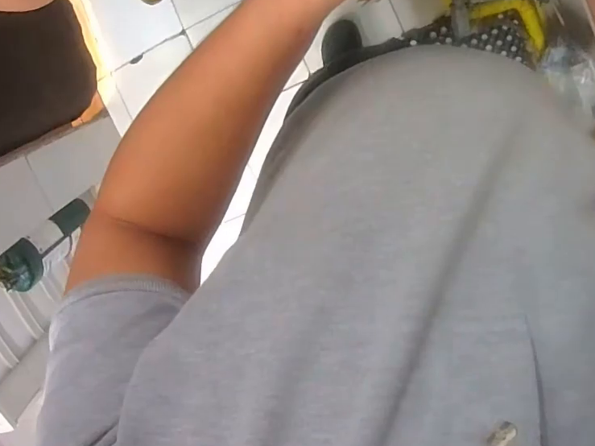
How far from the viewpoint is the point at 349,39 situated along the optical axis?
135.7cm

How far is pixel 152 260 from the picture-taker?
0.307 metres

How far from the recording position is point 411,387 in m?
0.191

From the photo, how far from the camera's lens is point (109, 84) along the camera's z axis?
147.8 cm

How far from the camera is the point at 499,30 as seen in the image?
1.282 meters

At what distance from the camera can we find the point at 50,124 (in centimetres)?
134.2

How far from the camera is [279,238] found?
10.04 inches
